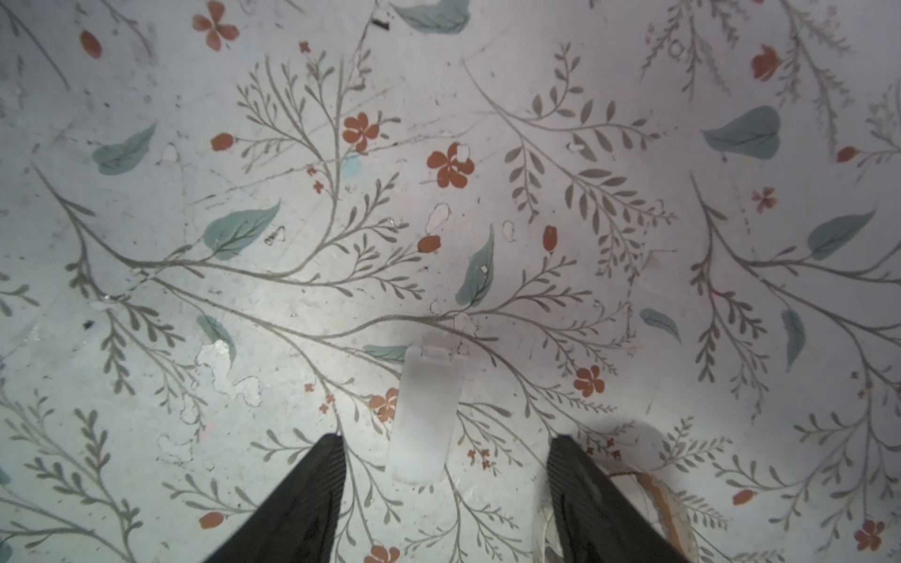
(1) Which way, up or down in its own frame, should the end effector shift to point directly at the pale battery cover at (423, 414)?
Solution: down
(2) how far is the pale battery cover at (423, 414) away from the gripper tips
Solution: 4.4 centimetres
